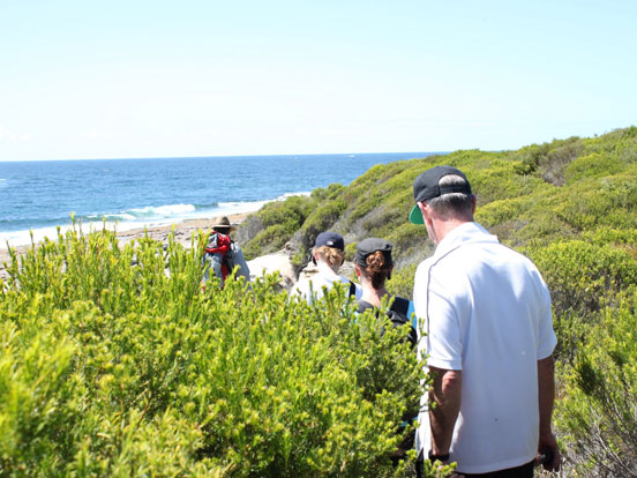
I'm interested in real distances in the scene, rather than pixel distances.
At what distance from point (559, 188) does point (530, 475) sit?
11440 mm

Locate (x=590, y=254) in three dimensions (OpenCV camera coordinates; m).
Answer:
(3.37, 0.19, 5.97)

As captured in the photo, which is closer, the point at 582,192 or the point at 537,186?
the point at 582,192

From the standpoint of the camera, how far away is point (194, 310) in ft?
7.19

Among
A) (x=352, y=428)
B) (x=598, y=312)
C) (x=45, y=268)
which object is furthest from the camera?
(x=598, y=312)

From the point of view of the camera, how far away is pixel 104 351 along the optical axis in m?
1.72

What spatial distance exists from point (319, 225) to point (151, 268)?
648 inches

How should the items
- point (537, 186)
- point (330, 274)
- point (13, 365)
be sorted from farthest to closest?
point (537, 186), point (330, 274), point (13, 365)

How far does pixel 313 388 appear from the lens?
1.69 meters

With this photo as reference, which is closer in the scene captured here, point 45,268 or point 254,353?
point 254,353

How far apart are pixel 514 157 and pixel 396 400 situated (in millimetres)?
19113

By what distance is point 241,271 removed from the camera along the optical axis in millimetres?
6419

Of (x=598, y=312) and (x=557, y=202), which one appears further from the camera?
(x=557, y=202)

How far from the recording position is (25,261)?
8.19ft

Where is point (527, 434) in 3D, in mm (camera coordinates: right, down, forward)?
(907, 847, 2092)

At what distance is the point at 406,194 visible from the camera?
16.2 meters

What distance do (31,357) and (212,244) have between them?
473 cm

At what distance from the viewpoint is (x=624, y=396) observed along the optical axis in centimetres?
321

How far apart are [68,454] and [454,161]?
2179 cm

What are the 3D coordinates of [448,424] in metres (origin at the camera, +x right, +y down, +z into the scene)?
(0.54, 0.77, 2.02)

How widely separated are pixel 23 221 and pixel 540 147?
139 feet

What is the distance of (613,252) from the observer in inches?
237

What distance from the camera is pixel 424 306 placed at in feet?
6.91
